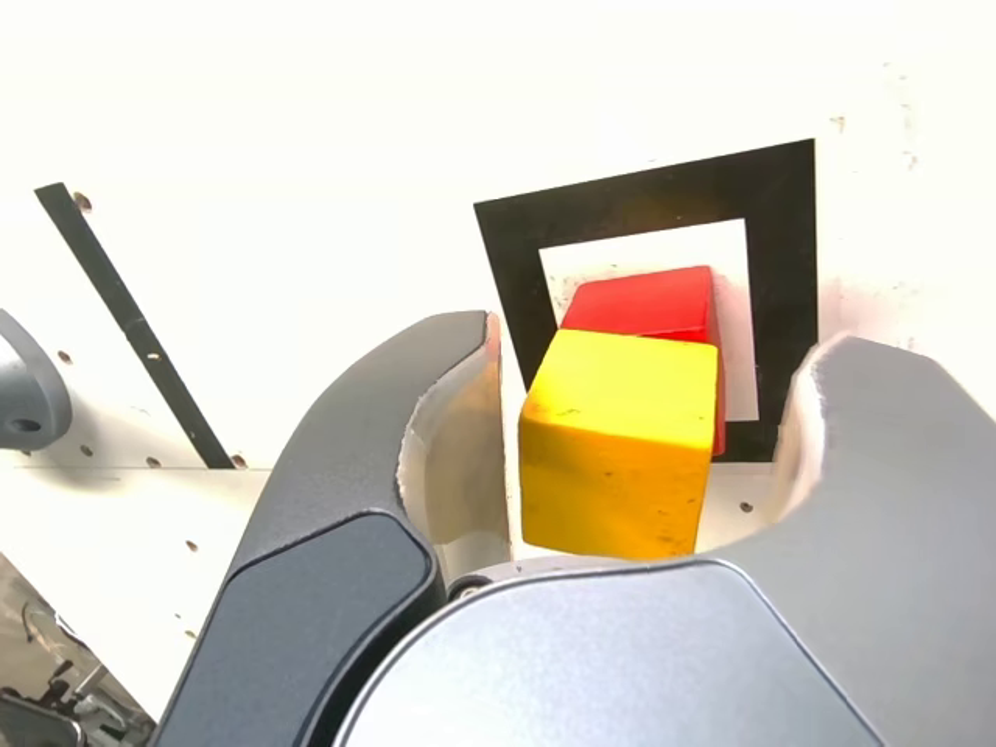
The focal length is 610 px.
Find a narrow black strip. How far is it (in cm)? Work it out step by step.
Location: (133, 327)
Endpoints: (47, 185), (223, 467)
Size in pixels = √((223 - 47)² + (467 - 185)²) = 332 px
True size ≈ 14.9 cm
Distance = focal length × true size / size in pixels = 610 × 14.9 / 332 = 27.4 cm
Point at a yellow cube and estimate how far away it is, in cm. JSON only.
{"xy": [620, 442], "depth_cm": 12.5}
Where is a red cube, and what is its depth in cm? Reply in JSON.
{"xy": [646, 301], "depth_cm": 17.3}
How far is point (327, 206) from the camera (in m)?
0.211
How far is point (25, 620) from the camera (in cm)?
261.2
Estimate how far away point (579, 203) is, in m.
0.183
